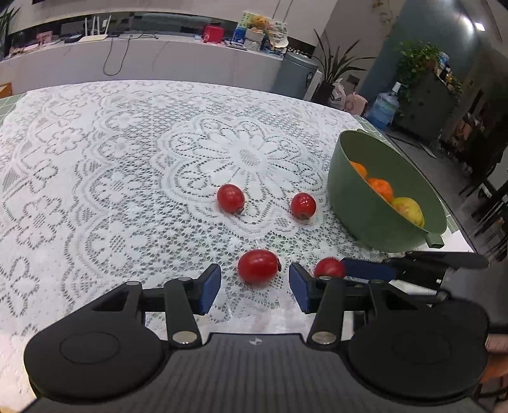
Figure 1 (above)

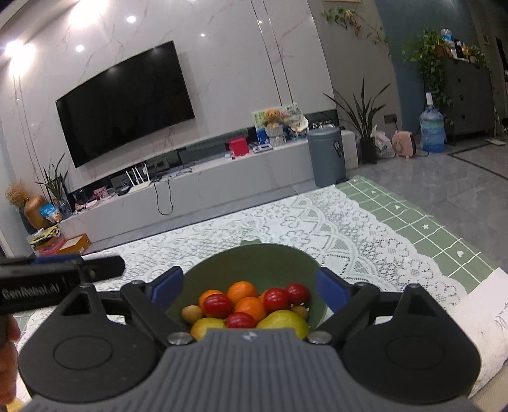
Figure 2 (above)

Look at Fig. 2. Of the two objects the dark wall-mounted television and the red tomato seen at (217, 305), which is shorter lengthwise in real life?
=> The red tomato.
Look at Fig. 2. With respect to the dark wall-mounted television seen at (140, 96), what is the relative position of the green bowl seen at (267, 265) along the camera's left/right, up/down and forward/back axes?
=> 89.4cm to the right / 100.1cm down / 125.0cm back.
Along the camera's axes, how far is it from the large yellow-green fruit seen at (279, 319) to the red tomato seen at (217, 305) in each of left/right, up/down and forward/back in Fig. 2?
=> 6.8cm to the left / 0.2cm up / 3.6cm forward.
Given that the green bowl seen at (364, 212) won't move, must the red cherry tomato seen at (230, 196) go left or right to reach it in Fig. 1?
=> Right.
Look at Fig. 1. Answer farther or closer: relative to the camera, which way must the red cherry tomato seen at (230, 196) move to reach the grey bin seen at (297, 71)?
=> Farther.
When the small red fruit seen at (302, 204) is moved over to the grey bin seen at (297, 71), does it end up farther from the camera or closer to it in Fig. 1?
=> Farther.
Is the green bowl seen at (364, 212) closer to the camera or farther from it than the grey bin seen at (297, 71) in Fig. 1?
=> Closer.
